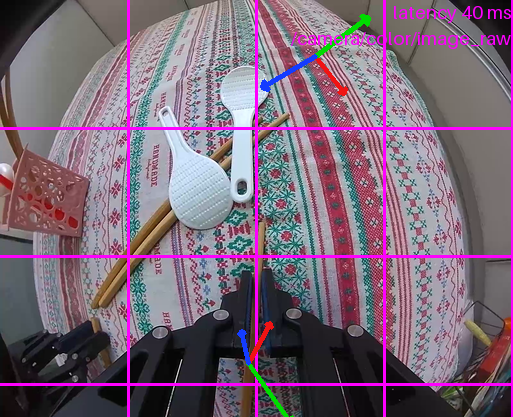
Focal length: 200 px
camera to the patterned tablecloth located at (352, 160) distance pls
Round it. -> 13 cm.
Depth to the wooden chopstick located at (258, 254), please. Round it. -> 12 cm.
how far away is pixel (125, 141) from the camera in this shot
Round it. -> 17 cm.
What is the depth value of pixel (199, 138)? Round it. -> 15 cm.
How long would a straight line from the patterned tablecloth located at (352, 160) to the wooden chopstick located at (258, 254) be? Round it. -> 10 cm.
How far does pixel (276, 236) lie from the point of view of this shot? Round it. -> 13 cm.
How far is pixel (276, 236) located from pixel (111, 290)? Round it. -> 15 cm.
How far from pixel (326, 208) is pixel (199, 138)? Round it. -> 12 cm.
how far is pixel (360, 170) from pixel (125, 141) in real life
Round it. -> 23 cm.
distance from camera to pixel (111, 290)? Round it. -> 13 cm.
